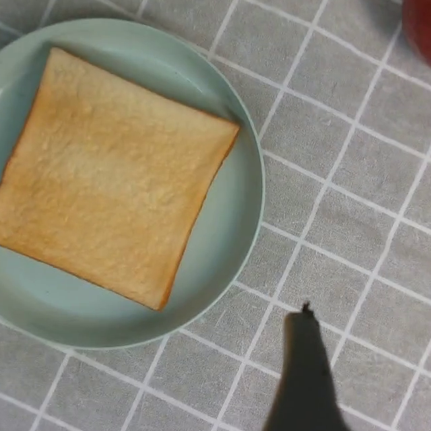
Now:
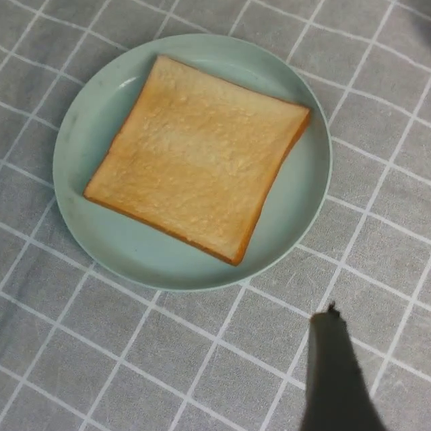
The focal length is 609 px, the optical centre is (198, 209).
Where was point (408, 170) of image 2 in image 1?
[346, 189]
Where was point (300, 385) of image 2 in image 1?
[231, 429]
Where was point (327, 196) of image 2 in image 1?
[259, 222]
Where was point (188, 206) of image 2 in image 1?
[103, 254]
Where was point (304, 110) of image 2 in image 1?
[233, 127]
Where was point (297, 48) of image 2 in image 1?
[223, 32]
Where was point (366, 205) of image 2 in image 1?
[301, 233]
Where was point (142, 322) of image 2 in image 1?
[61, 372]
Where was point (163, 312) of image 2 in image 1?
[84, 360]
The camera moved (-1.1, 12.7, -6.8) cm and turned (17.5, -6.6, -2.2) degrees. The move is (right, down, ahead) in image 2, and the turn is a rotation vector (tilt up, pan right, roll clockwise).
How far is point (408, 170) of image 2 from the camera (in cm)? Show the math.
Same point in image 1: (346, 189)
Lens distortion: small
Corrected for the turn = (346, 189) rotated by (-17.5, 6.6, 2.2) degrees = (428, 390)
Shift in y = 390 - 170 = 220 px
Pixels from centre = 390 - 209 = 181 px
Depth = (focal length × move down - pixels from centre × move ahead) / shift = (609 × 12.7 - 181 × (-6.8)) / 220 = (7734.3 - (-1230.8)) / 220 = 8965.1 / 220 = 40.8 cm
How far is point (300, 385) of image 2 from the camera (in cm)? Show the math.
Same point in image 1: (231, 429)
Lens distortion: small
Corrected for the turn = (231, 429) rotated by (-17.5, 6.6, 2.2) degrees = (301, 682)
Shift in y = 682 - 385 = 297 px
Pixels from centre = 682 - 209 = 473 px
Depth = (focal length × move down - pixels from centre × move ahead) / shift = (609 × 12.7 - 473 × (-6.8)) / 297 = (7734.3 - (-3216.4)) / 297 = 10950.7 / 297 = 36.9 cm
